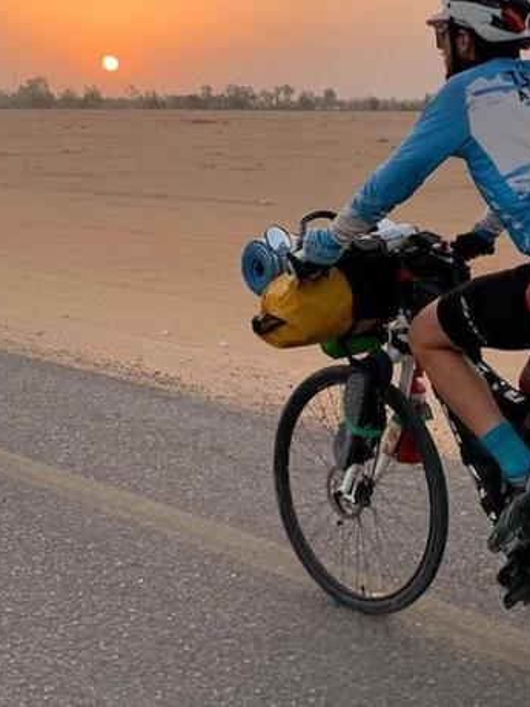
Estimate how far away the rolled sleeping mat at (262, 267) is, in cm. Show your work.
Endpoints: (275, 249), (244, 283)
Real size: about 16.4 cm
Apparent size = sqrt((275 - 244)^2 + (283 - 249)^2) = 46 px
Focal length: about 1370 px
Depth = focal length * real size / apparent size = 1370 * 16.4 / 46 = 488.4 cm
